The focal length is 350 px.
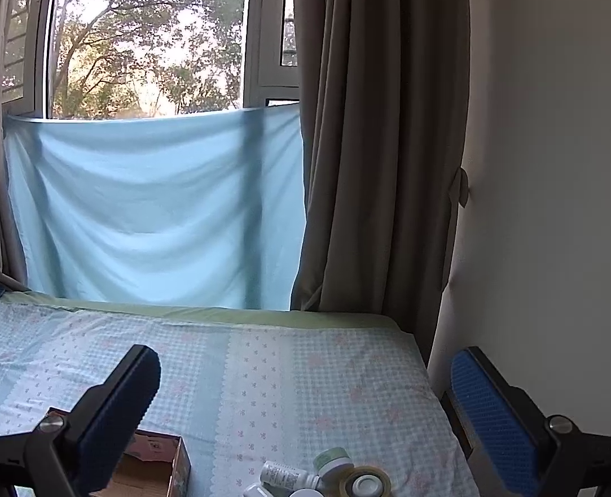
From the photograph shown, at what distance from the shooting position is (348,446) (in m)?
0.64

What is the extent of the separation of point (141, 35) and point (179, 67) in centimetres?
21.5

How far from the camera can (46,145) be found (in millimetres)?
1043

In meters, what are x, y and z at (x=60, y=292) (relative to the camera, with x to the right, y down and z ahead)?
(-1.130, 0.202, 1.297)

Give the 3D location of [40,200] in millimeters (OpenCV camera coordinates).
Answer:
(-1106, -203, 1126)

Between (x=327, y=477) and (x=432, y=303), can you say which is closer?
(x=327, y=477)

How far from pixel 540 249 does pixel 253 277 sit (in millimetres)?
983

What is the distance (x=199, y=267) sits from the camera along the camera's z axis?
1.27 m

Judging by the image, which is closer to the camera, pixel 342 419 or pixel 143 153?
pixel 342 419

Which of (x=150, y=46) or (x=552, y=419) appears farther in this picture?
(x=150, y=46)

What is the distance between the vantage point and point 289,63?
1032 millimetres

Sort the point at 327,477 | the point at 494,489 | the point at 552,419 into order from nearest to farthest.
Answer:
1. the point at 552,419
2. the point at 327,477
3. the point at 494,489

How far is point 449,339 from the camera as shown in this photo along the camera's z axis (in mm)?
1008

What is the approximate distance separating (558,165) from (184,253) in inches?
47.49

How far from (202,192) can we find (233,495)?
952mm

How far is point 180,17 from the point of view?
96.8 cm

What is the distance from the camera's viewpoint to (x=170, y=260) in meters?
1.25

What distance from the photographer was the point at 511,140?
0.71 m

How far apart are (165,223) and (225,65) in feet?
1.99

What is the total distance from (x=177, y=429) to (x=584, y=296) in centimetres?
86.7

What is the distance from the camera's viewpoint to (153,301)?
51.45 inches

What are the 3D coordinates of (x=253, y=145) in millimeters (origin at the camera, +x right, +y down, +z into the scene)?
(-175, -345, 1115)

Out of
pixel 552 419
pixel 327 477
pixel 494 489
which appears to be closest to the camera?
pixel 552 419
